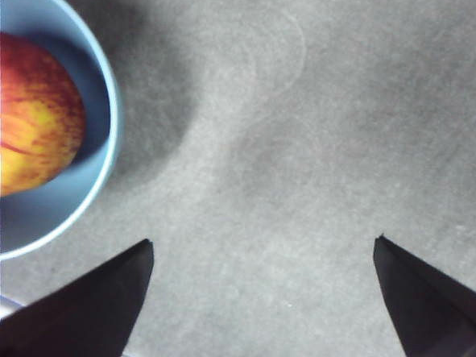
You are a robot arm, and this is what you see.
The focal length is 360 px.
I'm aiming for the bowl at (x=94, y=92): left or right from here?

Left.

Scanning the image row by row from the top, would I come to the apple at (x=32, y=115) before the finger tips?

Yep.

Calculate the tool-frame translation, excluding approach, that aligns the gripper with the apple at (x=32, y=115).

9.0 centimeters to the left, 3.8 centimeters up.

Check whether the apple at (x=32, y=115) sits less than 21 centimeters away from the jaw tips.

Yep.

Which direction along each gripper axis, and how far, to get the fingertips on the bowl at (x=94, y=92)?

9.1 centimeters to the left, 3.7 centimeters up, 9.0 centimeters forward.

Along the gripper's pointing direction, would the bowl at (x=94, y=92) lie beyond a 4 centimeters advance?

Yep.

